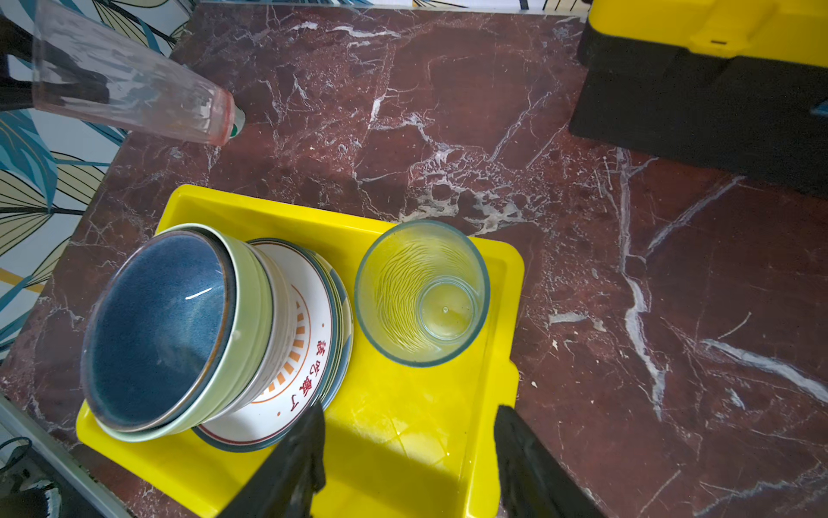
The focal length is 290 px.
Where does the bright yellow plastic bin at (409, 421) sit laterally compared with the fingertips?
0.006 m to the right
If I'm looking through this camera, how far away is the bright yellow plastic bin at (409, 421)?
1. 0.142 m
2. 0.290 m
2. 0.290 m
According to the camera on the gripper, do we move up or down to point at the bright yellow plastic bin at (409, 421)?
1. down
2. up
1. down
